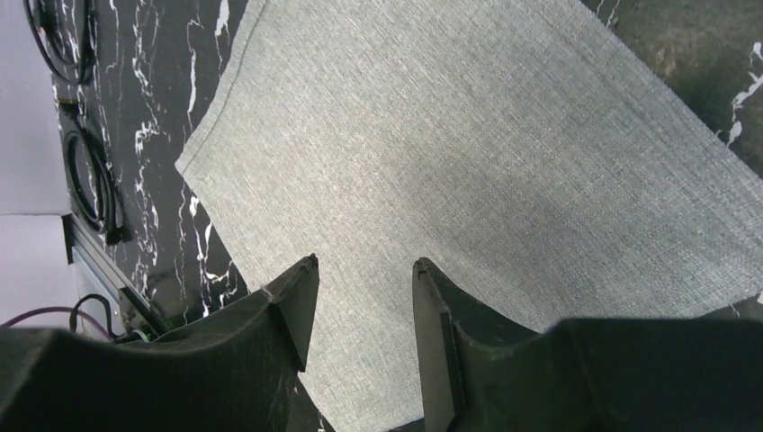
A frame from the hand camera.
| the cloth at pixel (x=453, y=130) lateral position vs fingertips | right 0.040 metres |
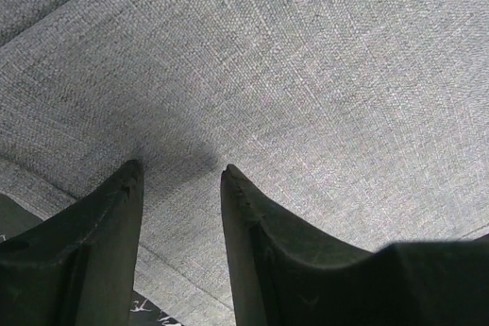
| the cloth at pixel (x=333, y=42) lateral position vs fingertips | right 0.054 metres |
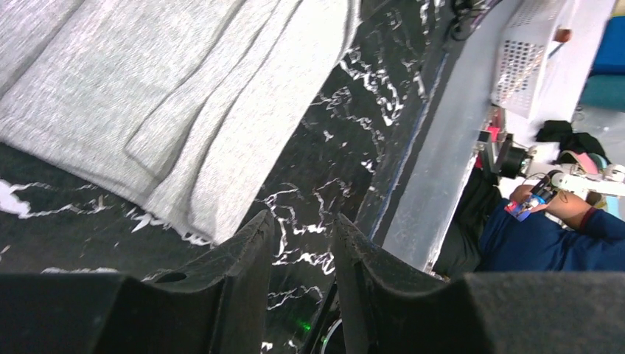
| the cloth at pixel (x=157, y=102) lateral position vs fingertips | left 0.080 metres |
